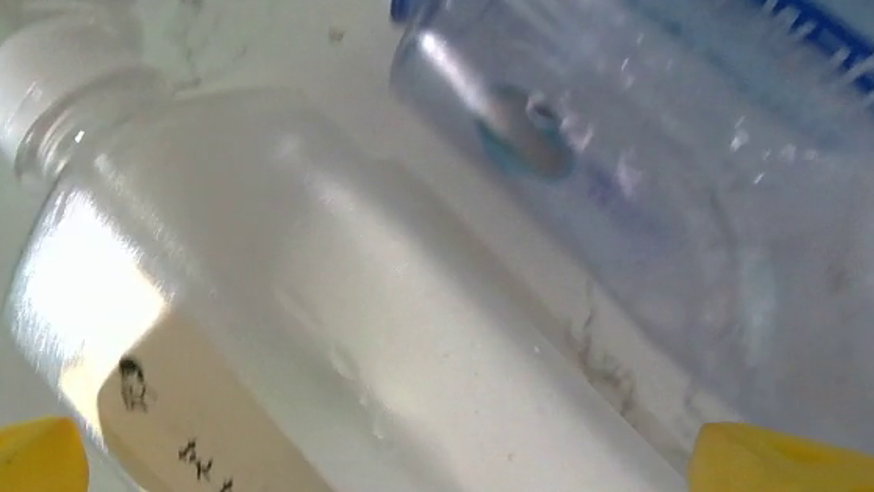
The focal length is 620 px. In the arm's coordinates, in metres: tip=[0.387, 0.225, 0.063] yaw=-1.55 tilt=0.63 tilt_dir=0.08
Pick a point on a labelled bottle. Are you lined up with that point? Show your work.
Labelled bottle: at (448, 459)
Going straight down, the gripper lands at: (397, 415)
Gap right in the picture ~ 0.012 m
Gap up in the picture ~ -0.009 m
Picture right, in the arm's axes = (cos(yaw), sin(yaw)) = (cos(-1.55), sin(-1.55)) = (0.021, -1.000)
Picture up, in the arm's axes = (-sin(yaw), cos(yaw)) = (1.000, 0.021)
Move = gap right * picture right + gap up * picture up = 0.012 * (0.021, -1.000) + (-0.009) * (1.000, 0.021) = (-0.009, -0.012) m
Target = tip + move = (0.387, 0.225) + (-0.009, -0.012) = (0.378, 0.213) m
Length of the move = sqrt((-0.009)**2 + (-0.012)**2) = 0.015 m
Lined up (within 0.02 m)? 0.015 < 0.02, so yes
